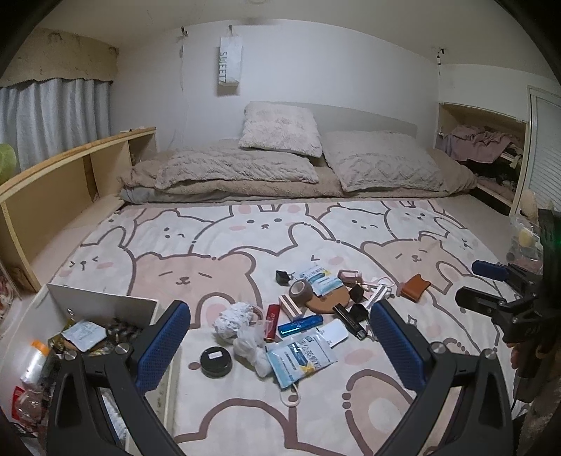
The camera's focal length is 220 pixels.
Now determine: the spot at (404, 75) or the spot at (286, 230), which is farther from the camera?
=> The spot at (404, 75)
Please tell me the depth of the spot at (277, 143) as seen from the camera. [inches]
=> Roughly 35.9 in
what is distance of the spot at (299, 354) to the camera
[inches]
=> Roughly 11.5 in
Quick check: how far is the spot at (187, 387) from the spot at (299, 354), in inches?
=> Roughly 7.0 in
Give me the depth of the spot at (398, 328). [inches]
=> Roughly 3.1 in
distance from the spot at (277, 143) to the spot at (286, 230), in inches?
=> Roughly 19.5 in
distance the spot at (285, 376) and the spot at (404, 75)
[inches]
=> Roughly 67.6 in
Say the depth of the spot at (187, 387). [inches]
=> Roughly 9.5 in
